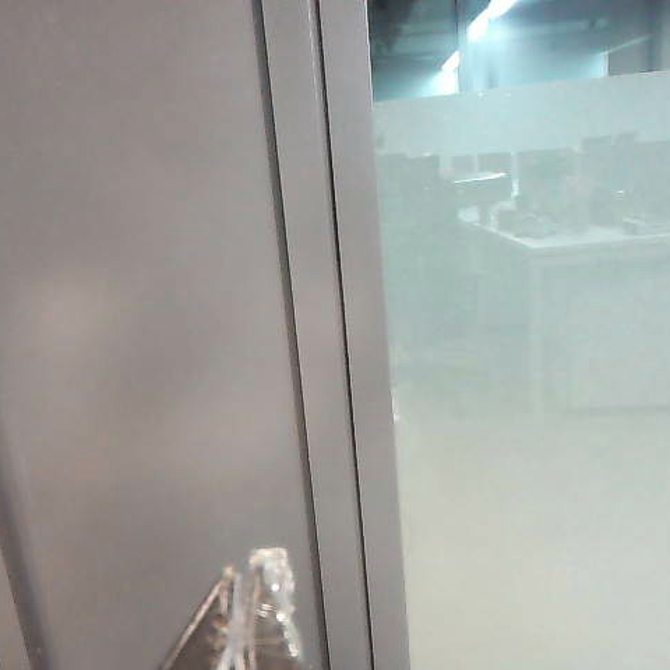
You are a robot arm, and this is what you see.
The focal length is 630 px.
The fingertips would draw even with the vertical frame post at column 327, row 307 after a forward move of 0.244 m.
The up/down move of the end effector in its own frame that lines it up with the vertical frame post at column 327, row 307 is 0.090 m down.
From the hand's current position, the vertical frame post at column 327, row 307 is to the right.
